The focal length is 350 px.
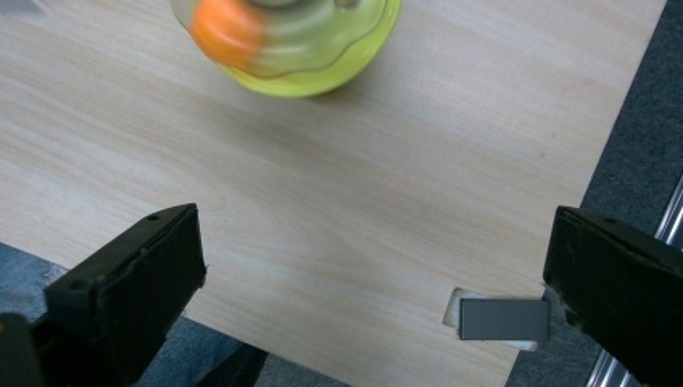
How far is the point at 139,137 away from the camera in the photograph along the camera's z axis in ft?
0.58

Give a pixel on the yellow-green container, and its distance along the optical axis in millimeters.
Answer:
(290, 44), 122 millimeters

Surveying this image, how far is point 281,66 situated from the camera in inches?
4.88

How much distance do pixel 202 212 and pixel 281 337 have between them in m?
0.08

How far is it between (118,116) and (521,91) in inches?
7.99

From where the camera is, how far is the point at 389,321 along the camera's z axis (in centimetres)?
17.8

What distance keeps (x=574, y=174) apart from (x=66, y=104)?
0.26 m

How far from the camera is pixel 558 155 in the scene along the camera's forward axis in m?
0.17

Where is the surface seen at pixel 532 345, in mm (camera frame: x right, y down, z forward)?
(97, 77, 176)

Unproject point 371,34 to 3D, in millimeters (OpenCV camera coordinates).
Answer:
(11, -57, 125)

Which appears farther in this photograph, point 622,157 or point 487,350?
point 622,157

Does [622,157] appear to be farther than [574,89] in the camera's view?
Yes

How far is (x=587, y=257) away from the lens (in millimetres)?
75

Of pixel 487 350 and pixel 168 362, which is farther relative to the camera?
pixel 168 362

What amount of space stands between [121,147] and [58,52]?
0.187 ft

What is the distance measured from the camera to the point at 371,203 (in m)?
0.18

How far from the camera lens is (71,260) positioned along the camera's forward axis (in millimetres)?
178

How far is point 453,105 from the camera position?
175mm
